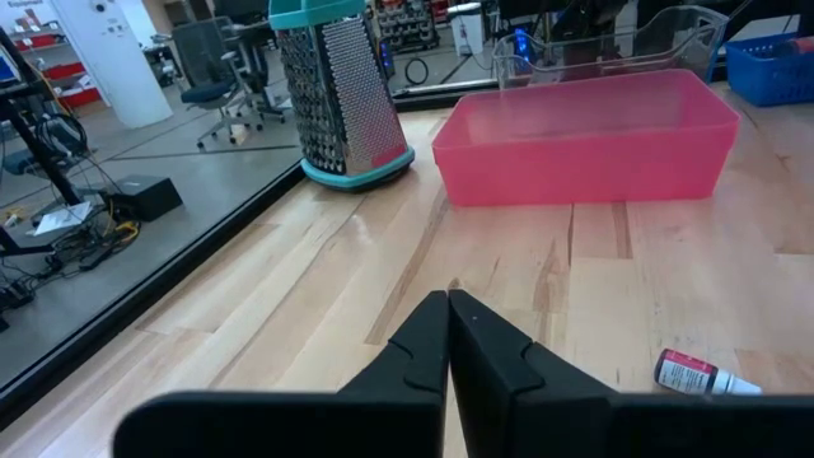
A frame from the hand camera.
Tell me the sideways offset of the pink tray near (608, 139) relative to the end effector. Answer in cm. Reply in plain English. The left/right gap between the gripper fingers and the pink tray near (608, 139) measures 15.2 cm right.
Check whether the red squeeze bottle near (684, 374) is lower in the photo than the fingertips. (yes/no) Yes.
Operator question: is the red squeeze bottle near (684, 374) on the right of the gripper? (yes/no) yes
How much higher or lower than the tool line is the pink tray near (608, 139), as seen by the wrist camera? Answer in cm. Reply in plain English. The TCP, moving up or down in the tool frame to center on the pink tray near (608, 139), needs to go 1.3 cm up.
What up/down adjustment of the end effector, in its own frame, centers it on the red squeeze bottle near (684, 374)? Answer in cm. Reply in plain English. For the arm to point straight at the red squeeze bottle near (684, 374), its up/down shift in the gripper frame is 8.0 cm down.
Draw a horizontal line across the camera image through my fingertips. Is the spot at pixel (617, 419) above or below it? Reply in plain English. The spot at pixel (617, 419) appears below the fingertips in the camera image.
